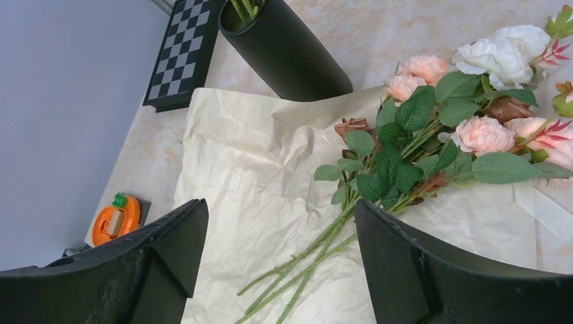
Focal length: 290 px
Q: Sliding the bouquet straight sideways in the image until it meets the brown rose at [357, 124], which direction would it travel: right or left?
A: left
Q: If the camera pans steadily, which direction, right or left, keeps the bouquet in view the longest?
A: right
